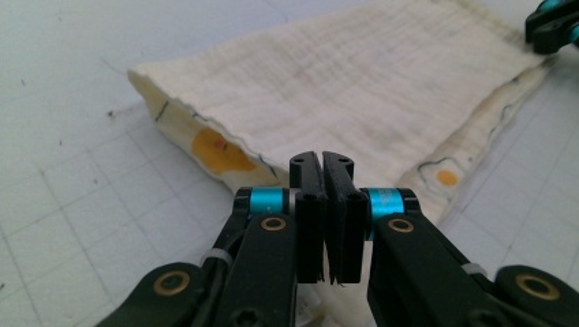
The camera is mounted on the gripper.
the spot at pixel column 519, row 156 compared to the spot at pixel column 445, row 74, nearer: the spot at pixel column 519, row 156
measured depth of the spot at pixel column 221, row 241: 3 inches
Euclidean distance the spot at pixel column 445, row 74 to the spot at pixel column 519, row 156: 3 inches
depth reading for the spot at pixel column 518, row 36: 11 inches
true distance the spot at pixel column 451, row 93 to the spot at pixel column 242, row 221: 8 inches
